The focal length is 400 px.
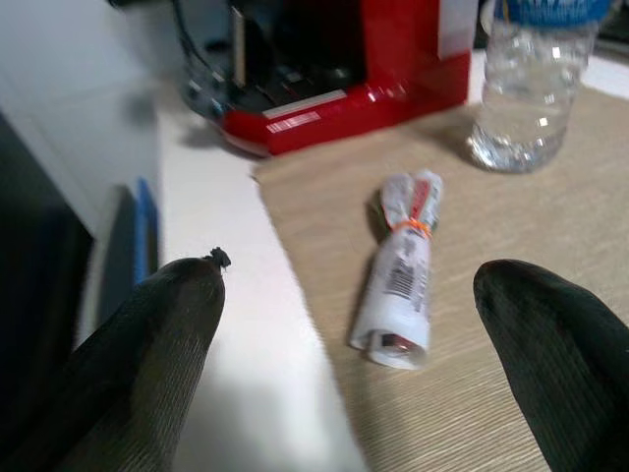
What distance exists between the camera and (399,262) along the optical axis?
205mm

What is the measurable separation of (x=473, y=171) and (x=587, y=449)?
0.836ft

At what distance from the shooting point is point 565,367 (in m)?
0.067

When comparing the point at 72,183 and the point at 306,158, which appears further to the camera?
the point at 72,183

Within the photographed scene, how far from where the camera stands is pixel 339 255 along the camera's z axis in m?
0.248

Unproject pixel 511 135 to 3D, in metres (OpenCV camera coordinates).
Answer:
(0.128, -0.066, 0.263)

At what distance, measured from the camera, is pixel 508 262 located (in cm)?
9.4

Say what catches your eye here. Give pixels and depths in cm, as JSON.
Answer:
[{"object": "packet", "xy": [400, 286], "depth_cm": 19.3}]

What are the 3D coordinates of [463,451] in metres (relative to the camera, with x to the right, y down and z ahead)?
(0.056, 0.084, 0.154)

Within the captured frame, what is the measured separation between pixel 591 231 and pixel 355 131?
0.191m

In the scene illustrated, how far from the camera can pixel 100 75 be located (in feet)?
1.467

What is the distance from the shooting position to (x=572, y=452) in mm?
66

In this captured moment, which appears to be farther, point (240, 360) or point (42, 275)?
point (42, 275)

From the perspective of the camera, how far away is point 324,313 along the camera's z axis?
0.216 m

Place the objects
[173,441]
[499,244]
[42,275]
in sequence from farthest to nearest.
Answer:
[42,275] → [499,244] → [173,441]

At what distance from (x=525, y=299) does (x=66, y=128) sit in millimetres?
529

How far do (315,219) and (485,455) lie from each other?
17.0 centimetres

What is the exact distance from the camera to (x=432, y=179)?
0.840ft
